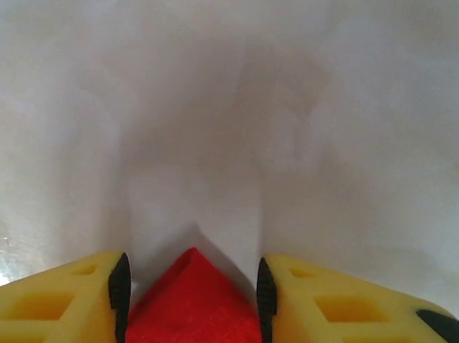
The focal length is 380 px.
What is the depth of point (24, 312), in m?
0.070
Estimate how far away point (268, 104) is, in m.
0.088
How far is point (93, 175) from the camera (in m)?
0.093
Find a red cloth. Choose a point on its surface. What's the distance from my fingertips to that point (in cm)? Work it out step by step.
Where the fingertips would meet: pixel (193, 270), depth ≈ 9.4 cm
Red cloth: pixel (193, 315), depth ≈ 9.4 cm
Ahead = object depth − fingertip depth = 9.4 − 9.4 = 0.0 cm
Right of the fingertips ≈ 0.0 cm
Down from the fingertips ≈ 1.2 cm
Straight-line distance = √(ahead² + right² + down²) = √(0.0² + 0.0² + 1.2²) = 1.2 cm
